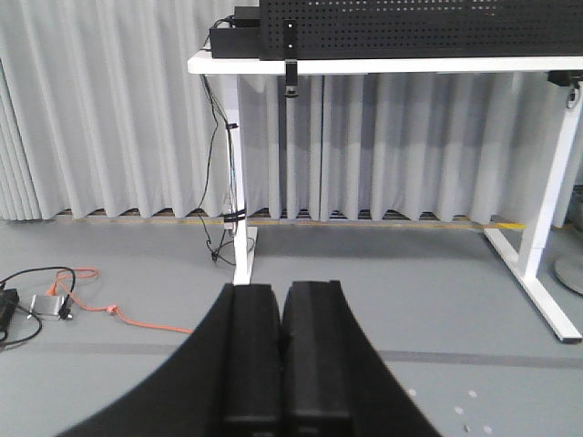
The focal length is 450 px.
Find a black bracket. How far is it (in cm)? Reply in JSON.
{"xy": [290, 26], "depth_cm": 107.6}
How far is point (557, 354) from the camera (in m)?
1.350
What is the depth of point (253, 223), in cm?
208.6
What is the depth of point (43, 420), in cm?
116.0
